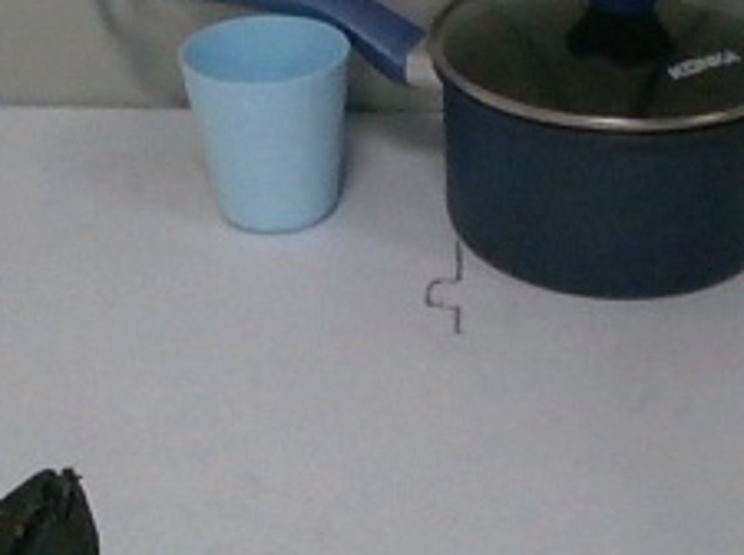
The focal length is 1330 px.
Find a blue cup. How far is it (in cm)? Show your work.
Location: (289, 186)
Opposite edges: (264, 18), (264, 229)
Span in the image = 229 - 18 = 211 px
True span ~ 10.1 cm
Distance = focal length * true span / span in the image = 1330 * 10.1 / 211 = 63.7 cm
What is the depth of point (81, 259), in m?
0.61
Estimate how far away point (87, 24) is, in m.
0.68
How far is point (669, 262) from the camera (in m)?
0.57
